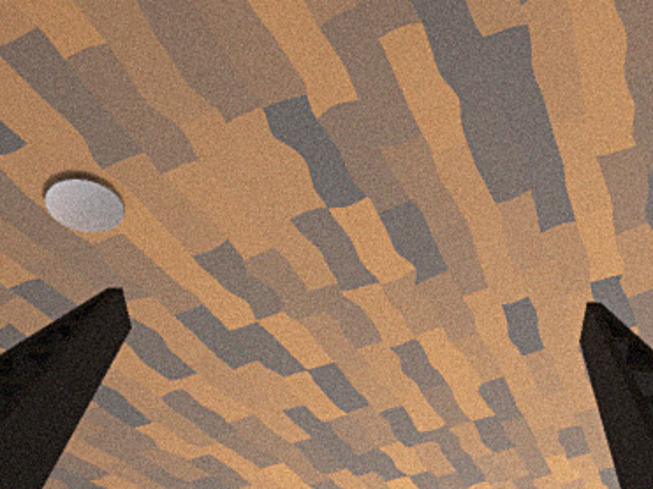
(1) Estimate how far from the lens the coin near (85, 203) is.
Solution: 20.8 cm
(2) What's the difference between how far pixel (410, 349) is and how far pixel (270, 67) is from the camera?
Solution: 9.7 cm
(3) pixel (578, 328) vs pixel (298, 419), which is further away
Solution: pixel (298, 419)
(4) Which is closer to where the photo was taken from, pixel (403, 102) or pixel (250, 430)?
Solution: pixel (403, 102)
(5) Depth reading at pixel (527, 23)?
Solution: 17.0 cm
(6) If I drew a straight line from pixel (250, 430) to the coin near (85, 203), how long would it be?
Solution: 15.3 cm
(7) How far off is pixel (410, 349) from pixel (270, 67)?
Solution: 14.3 cm
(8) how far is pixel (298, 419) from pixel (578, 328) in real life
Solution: 13.7 cm
